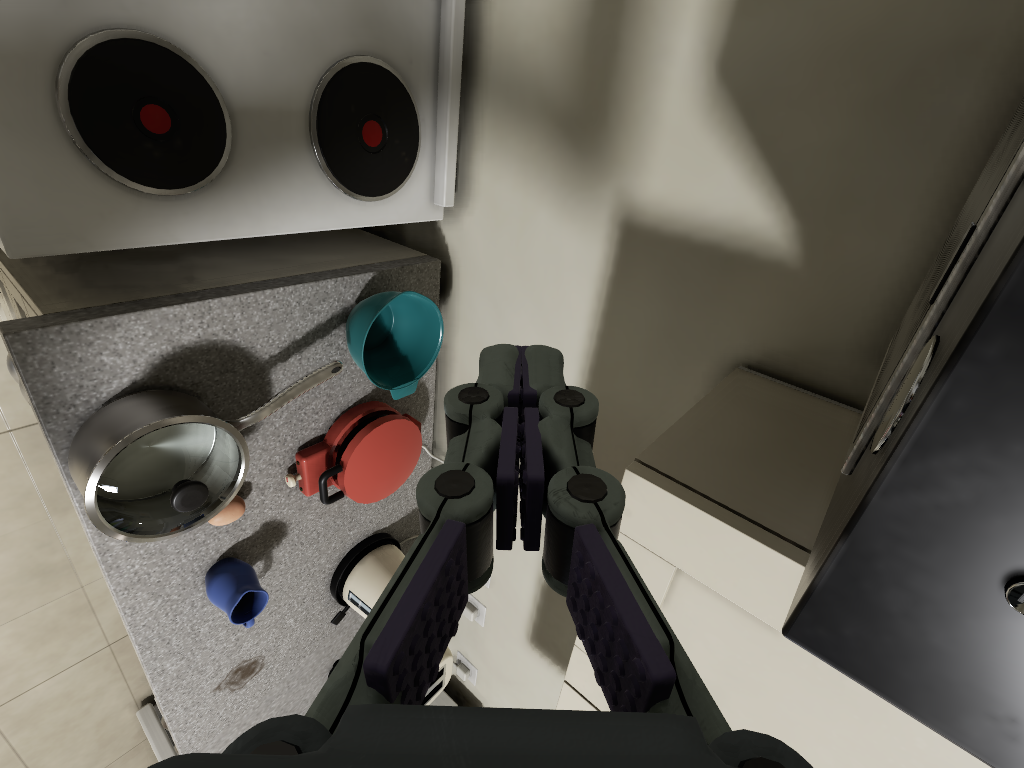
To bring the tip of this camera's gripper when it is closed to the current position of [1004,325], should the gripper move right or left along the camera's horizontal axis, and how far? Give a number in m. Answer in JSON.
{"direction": "right", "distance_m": 0.158}

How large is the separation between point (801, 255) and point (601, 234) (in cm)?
27.5

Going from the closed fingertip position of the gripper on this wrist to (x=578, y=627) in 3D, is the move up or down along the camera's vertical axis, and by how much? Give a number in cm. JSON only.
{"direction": "down", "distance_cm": 3.9}

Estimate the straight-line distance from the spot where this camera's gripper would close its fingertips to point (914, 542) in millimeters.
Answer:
177

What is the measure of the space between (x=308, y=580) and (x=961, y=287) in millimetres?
1111

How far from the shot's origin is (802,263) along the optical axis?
1.926 feet

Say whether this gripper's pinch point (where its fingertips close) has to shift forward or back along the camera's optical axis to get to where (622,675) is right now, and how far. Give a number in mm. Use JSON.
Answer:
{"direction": "back", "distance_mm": 67}

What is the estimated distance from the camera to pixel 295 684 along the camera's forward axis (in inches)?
44.18

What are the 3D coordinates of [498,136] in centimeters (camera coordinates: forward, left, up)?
(81.1, 2.3, 41.3)

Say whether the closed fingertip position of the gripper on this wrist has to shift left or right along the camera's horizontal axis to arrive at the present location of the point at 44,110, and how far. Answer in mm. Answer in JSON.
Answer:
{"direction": "left", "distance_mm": 454}

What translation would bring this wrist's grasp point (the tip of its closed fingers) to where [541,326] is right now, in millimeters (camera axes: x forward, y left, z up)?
(736, -51, 109)

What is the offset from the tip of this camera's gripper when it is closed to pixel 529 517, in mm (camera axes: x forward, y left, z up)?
(-37, -1, -22)

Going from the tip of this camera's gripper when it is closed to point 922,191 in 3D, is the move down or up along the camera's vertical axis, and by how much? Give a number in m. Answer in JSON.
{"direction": "up", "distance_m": 0.204}

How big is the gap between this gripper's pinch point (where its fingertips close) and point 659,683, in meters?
0.085

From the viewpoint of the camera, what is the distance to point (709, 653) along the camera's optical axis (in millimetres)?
450

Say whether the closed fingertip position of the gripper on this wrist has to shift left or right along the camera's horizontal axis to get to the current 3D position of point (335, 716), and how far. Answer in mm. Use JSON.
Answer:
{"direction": "left", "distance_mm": 26}

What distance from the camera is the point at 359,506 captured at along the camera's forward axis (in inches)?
41.27

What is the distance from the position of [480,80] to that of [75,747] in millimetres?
2561

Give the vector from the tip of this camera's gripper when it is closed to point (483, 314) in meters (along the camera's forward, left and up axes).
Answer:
(0.822, 0.059, 0.143)

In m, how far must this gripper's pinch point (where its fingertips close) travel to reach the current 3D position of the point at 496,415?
0.023
